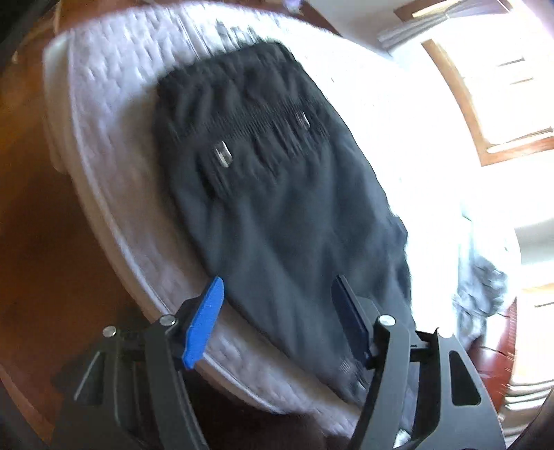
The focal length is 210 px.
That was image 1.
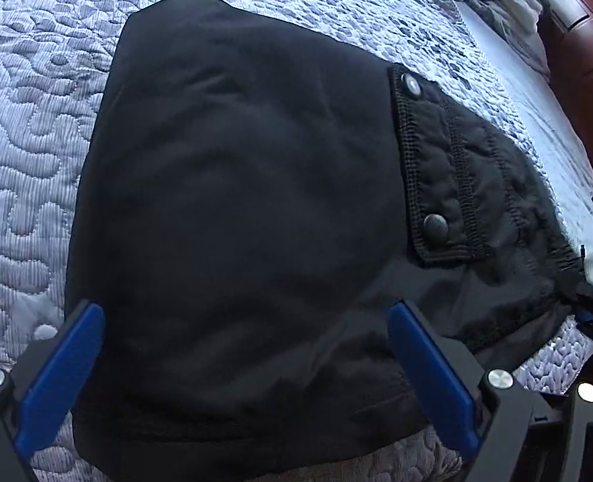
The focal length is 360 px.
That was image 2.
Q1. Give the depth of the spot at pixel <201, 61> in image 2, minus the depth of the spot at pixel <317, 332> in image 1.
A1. -38 millimetres

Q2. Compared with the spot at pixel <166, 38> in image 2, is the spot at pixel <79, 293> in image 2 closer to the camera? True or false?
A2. true

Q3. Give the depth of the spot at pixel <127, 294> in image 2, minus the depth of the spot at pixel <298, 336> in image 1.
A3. -58 millimetres

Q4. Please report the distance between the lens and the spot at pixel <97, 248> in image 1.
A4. 124 millimetres

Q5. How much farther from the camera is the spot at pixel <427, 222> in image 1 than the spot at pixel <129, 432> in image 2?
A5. 534 millimetres

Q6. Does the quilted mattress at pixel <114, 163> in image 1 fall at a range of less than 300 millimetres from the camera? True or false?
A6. true

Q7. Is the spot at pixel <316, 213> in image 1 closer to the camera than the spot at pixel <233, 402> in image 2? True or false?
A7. false

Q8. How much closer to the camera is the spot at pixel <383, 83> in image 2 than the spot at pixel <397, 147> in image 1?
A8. 352 millimetres

